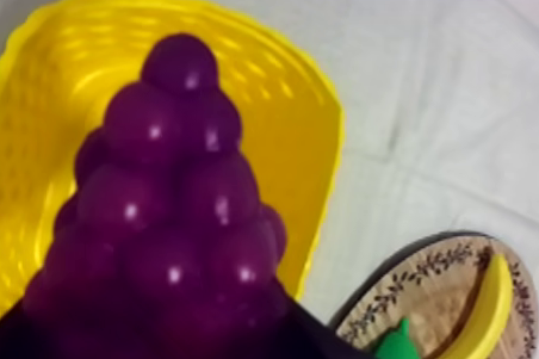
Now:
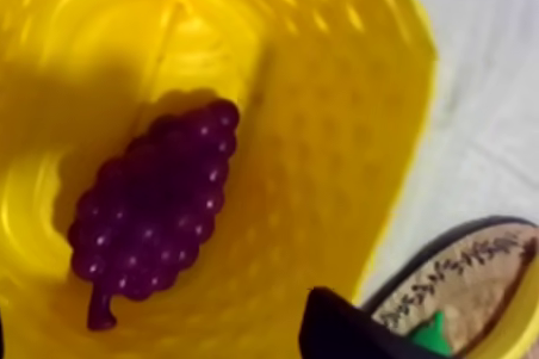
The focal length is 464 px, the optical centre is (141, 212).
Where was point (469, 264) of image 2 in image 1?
[425, 274]
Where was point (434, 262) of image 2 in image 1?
[392, 275]
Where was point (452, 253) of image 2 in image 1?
[408, 266]
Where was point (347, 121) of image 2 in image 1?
[288, 165]
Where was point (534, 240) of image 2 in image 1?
[488, 249]
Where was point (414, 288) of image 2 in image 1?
[376, 298]
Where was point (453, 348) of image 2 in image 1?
[424, 351]
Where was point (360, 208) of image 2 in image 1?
[299, 226]
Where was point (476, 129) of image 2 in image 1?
[418, 160]
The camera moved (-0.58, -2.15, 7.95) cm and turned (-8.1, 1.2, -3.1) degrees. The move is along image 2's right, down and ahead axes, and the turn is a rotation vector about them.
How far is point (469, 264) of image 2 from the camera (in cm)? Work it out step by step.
In image 1: (425, 274)
Lens distortion: too large to triangulate
Depth ≈ 29.1 cm
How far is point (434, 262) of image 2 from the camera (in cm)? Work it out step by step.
In image 1: (392, 275)
Lens distortion: too large to triangulate
Depth ≈ 28.7 cm
